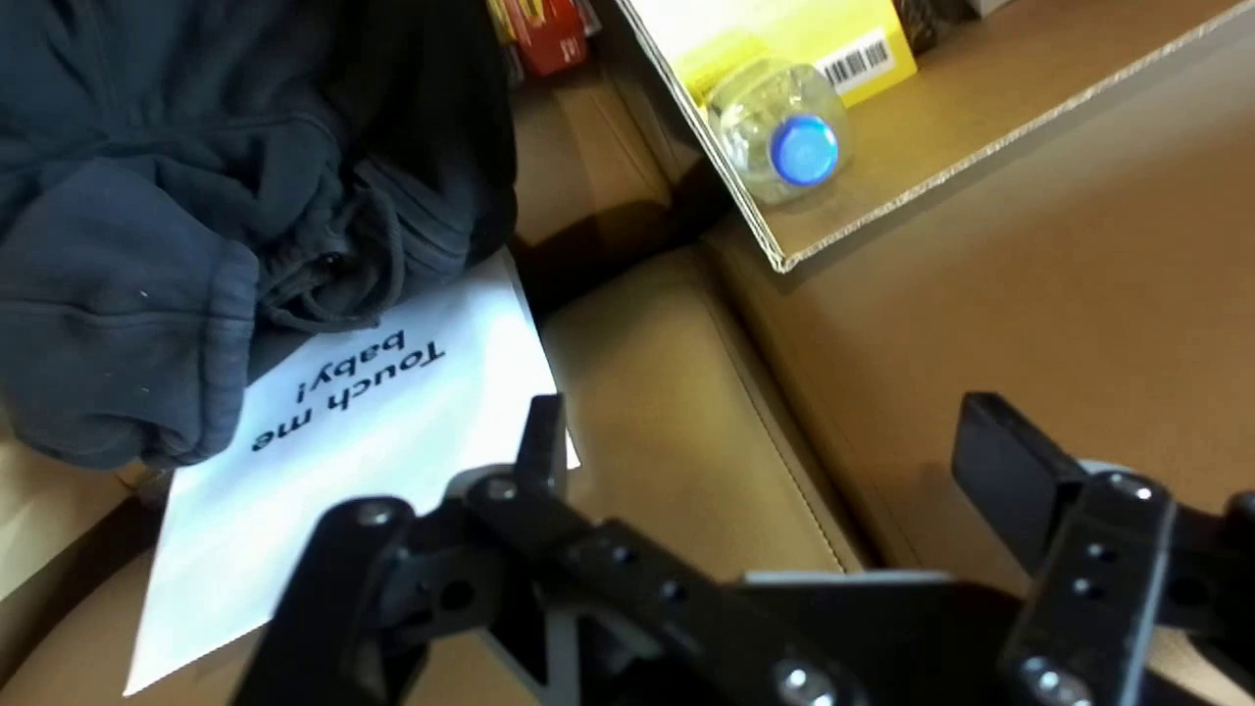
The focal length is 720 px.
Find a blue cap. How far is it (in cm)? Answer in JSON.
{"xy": [804, 140], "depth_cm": 39.8}
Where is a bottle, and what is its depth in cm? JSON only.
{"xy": [773, 104], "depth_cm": 41.0}
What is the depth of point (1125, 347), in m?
0.26
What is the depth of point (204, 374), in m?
0.38
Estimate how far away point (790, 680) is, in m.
0.07
